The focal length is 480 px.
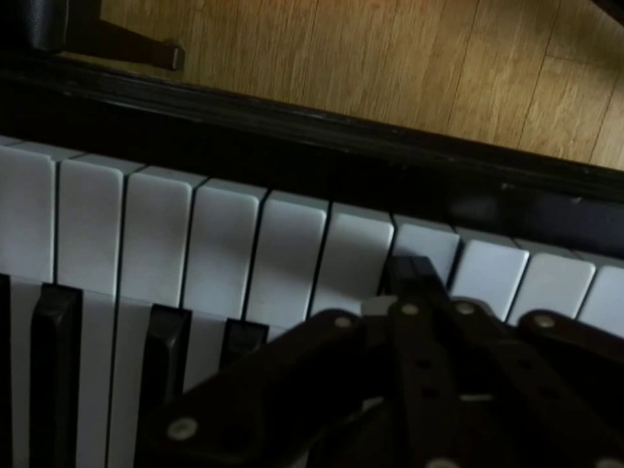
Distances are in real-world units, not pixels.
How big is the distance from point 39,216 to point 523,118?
0.871 metres

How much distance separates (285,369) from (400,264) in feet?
0.236

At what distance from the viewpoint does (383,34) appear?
83.9 centimetres

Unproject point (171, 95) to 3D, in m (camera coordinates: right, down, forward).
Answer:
(-0.054, -0.053, 0.185)

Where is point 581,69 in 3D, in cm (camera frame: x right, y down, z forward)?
(47.6, -29.0, 83.7)

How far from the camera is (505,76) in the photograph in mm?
847

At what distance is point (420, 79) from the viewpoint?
2.810 feet

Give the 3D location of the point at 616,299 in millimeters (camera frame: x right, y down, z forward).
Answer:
(107, 23, 166)

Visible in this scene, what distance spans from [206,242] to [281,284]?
30 mm

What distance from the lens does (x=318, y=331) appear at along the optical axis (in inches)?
4.58

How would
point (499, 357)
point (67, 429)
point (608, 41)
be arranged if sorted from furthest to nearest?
point (608, 41) → point (67, 429) → point (499, 357)

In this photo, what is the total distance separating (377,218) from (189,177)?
0.225 feet

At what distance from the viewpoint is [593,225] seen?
0.578 feet

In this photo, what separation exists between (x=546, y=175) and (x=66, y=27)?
469mm

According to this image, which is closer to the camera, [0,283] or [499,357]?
[499,357]

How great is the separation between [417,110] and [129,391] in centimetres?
78.7

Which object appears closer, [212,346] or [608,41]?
[212,346]

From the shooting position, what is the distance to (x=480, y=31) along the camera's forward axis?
2.719 feet

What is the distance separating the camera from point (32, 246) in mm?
173

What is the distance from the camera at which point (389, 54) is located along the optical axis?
84.8 cm

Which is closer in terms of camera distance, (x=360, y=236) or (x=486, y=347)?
(x=486, y=347)

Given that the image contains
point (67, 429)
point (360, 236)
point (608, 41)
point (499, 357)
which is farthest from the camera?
point (608, 41)

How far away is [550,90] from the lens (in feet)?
2.786
